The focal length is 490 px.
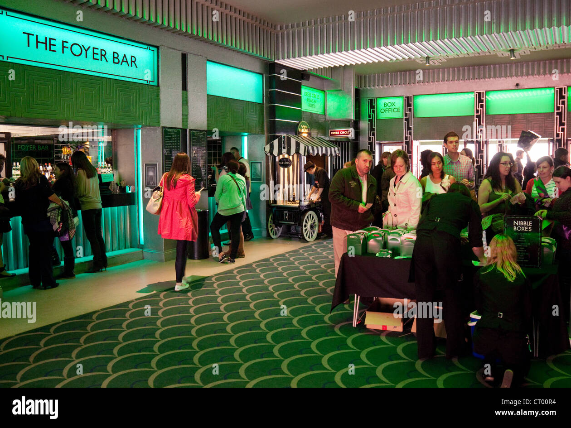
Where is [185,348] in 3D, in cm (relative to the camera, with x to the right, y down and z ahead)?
(-86, 114, 419)

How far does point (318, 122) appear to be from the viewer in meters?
13.2

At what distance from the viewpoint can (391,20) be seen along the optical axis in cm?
867

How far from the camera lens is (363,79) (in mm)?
14866

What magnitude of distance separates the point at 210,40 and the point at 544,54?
8.18 meters

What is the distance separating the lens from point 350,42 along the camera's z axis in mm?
9074

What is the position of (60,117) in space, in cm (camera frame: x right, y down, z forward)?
(-290, -124, 631)

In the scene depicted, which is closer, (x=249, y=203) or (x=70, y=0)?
(x=70, y=0)

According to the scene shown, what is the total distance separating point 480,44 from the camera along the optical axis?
28.9 ft

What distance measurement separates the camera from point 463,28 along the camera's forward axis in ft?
26.8

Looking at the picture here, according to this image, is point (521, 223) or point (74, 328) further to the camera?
point (74, 328)

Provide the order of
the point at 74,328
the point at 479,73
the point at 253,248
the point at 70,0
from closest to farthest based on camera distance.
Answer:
the point at 74,328 < the point at 70,0 < the point at 253,248 < the point at 479,73

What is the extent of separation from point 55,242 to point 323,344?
14.6 ft

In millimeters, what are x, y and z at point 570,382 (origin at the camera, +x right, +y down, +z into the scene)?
(2015, 1193, 3482)

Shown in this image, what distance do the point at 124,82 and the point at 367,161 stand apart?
13.4 feet

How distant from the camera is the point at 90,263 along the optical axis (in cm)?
715

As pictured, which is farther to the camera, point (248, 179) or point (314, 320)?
point (248, 179)

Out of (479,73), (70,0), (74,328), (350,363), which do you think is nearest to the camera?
(350,363)

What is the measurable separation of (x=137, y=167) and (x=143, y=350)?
4605 millimetres

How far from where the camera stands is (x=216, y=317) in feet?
16.4

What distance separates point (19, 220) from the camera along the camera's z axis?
643 centimetres

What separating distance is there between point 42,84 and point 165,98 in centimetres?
212

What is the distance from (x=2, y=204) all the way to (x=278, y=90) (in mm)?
6093
